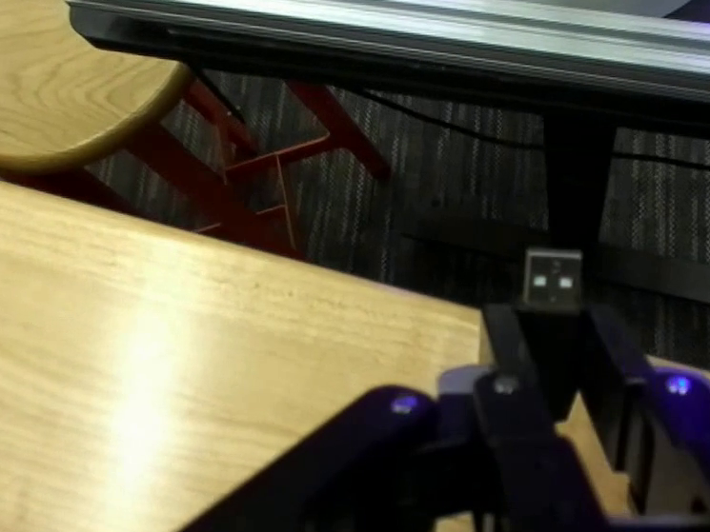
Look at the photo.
<question>In this picture, how far from the camera is the round wooden stool seat near (35,62)? Measure in mm.</question>
<answer>Roughly 698 millimetres from the viewpoint.</answer>
<question>please estimate depth for the point at (671,481)
Measure in mm.</question>
<answer>About 106 millimetres from the camera.</answer>
<question>Give me the depth of the point at (611,430). Measure in mm.</question>
<answer>About 141 millimetres.</answer>
<question>What depth would a depth sensor at the camera report for the point at (122,462)? Measure in mm.</question>
<answer>It's about 230 millimetres away.</answer>
<question>Quick one: depth of the point at (486,7)? Measure in mm.</question>
<answer>It's 332 millimetres away.</answer>
<question>If you measured straight from the point at (281,119) to the round wooden stool seat near (35,62) with a ruler, what would you get? Measure in mm.</question>
<answer>Straight line: 764 millimetres.</answer>
